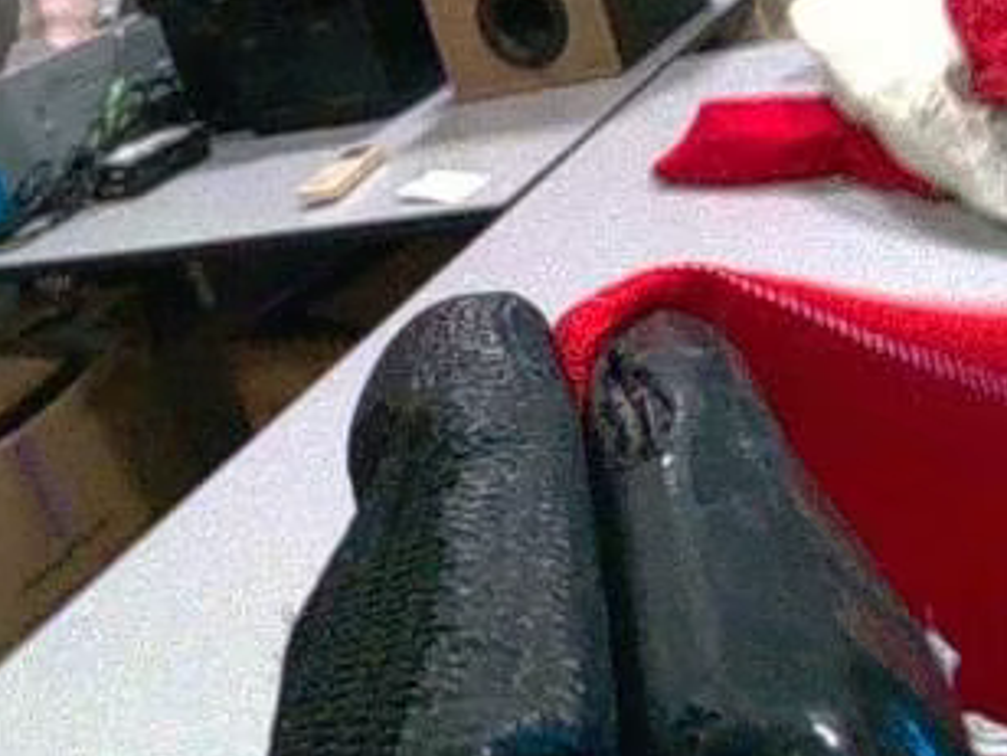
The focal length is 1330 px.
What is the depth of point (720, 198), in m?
0.973
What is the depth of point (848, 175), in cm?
92.9
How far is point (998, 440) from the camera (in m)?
0.102
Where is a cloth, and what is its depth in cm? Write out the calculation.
Position in the image: (747, 135)
Opposite edges: (796, 179), (799, 100)
Apparent span = sqrt((799 - 796)^2 + (179 - 100)^2) = 79 px
Actual span ≈ 5.8 cm
Depth = focal length * actual span / apparent span = 1330 * 5.8 / 79 = 97.6 cm
